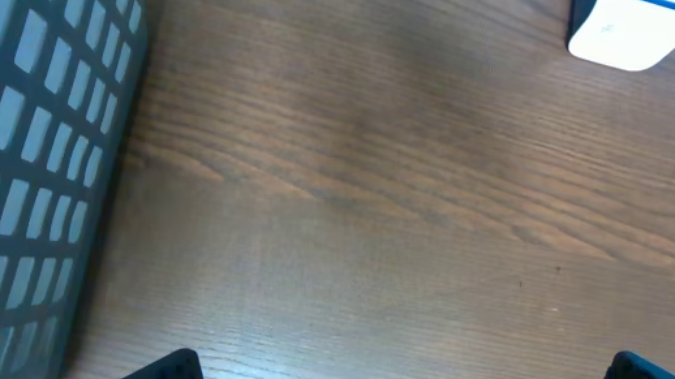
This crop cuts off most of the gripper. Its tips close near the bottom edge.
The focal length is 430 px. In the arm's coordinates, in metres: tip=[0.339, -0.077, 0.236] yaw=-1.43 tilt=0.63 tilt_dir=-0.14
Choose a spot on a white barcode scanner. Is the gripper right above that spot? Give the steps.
White barcode scanner: pixel (630, 24)
Going straight down, the gripper lands at: (336, 313)
Error right in the image ≈ 0.236 m
Error up in the image ≈ 0.244 m
Image right, in the arm's axes = (cos(yaw), sin(yaw)) = (cos(-1.43), sin(-1.43)) = (0.140, -0.990)
Image up, in the arm's axes = (-sin(yaw), cos(yaw)) = (0.990, 0.140)
Move = error right · image right + error up · image up = 0.236 · (0.140, -0.990) + 0.244 · (0.990, 0.140) = (0.275, -0.199) m
New position = tip + move = (0.339, -0.077) + (0.275, -0.199) = (0.614, -0.276) m
Distance to move = √(0.275² + (-0.199)²) = 0.339 m
Lined up (within 0.02 m)? 0.339 ≥ 0.02, so no
